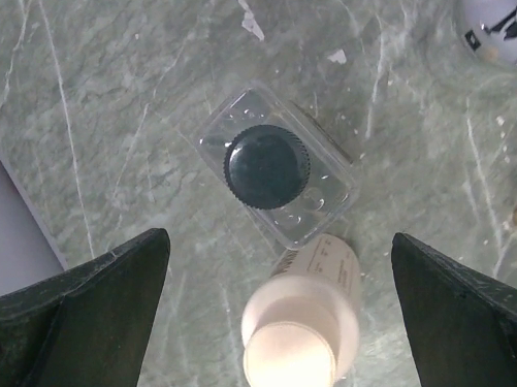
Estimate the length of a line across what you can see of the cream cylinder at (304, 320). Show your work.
Real size: about 6.5 cm
Edges: (243, 318), (357, 322)
Size in pixels = sqrt((357 - 243)^2 + (322 - 318)^2) = 114 px
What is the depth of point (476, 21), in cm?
20.0
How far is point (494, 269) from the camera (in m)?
0.323
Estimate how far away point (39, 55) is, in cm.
37.8
